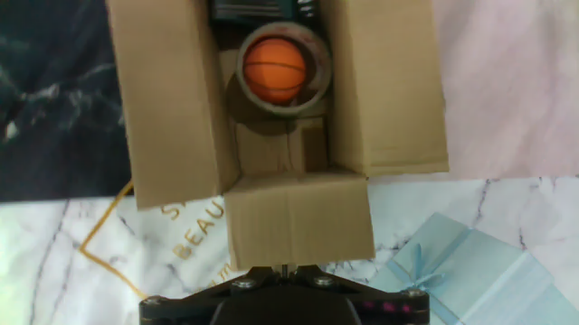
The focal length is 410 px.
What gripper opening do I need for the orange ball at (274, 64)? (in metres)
approx. 0.057 metres
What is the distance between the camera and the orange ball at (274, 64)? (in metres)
approx. 0.368 metres
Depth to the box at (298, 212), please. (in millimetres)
approx. 291 millimetres
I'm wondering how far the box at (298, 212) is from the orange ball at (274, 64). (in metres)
approx. 0.147 metres
